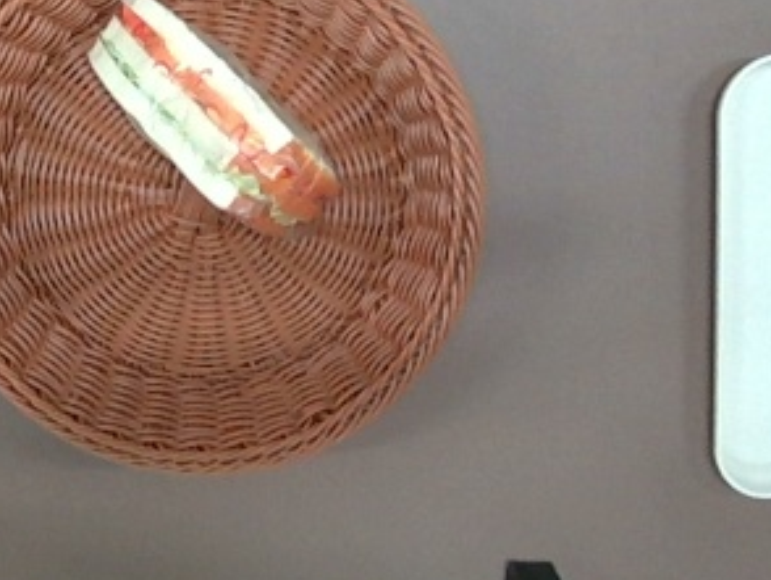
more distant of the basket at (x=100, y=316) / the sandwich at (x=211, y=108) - The basket.
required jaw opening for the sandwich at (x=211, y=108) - 0.049 metres.
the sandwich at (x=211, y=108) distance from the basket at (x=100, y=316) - 0.170 metres.
